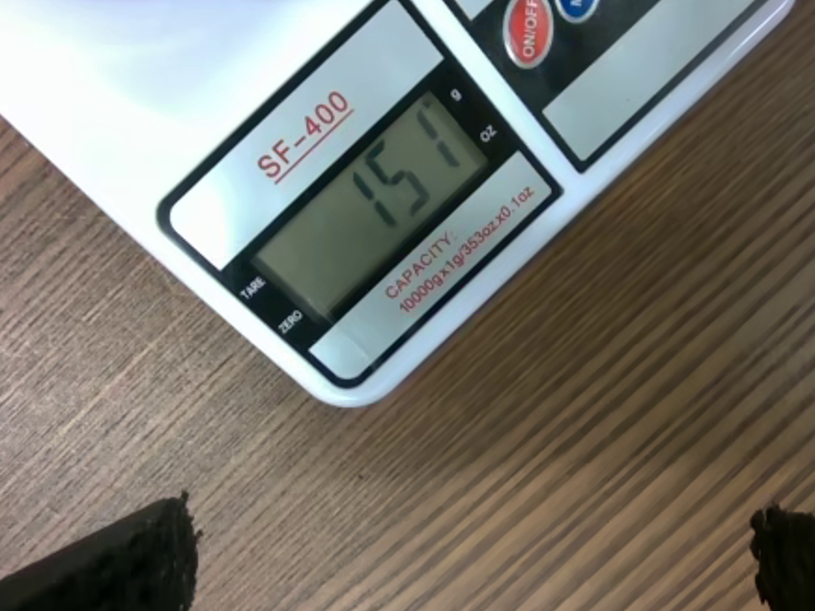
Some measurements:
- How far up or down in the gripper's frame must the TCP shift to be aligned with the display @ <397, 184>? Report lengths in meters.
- You'd move 0.042 meters up.
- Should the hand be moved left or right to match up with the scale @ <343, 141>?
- Left, no doubt.
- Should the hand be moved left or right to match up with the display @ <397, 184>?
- Left, no doubt.
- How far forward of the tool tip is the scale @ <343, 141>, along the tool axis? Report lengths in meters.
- Roughly 0.058 meters ahead of the tips.
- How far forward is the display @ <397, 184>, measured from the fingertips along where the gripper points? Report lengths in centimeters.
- Roughly 5.9 centimeters.
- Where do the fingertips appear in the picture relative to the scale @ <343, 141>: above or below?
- The fingertips appear below the scale @ <343, 141> in the picture.
